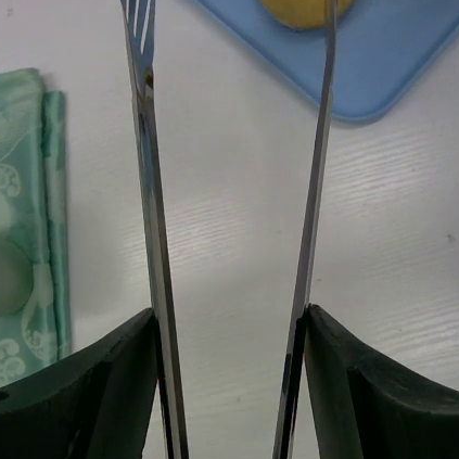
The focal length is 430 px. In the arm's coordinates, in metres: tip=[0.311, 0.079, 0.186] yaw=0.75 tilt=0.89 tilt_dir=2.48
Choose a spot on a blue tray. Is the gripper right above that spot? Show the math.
Blue tray: at (386, 61)
Where the gripper would land: (283, 285)
Error right in the picture ≈ 0.071 m
Error up in the picture ≈ 0.148 m
Picture right, in the arm's axes = (cos(yaw), sin(yaw)) = (cos(0.75), sin(0.75)) = (0.732, 0.682)
Picture up, in the arm's axes = (-sin(yaw), cos(yaw)) = (-0.682, 0.732)
Move = error right · picture right + error up · picture up = 0.071 · (0.732, 0.682) + 0.148 · (-0.682, 0.732) = (-0.049, 0.157) m
Goal = tip + move = (0.311, 0.079) + (-0.049, 0.157) = (0.262, 0.236) m
Length of the move = √((-0.049)² + 0.157²) = 0.164 m
Lined up (within 0.02 m)? 0.164 ≥ 0.02, so no
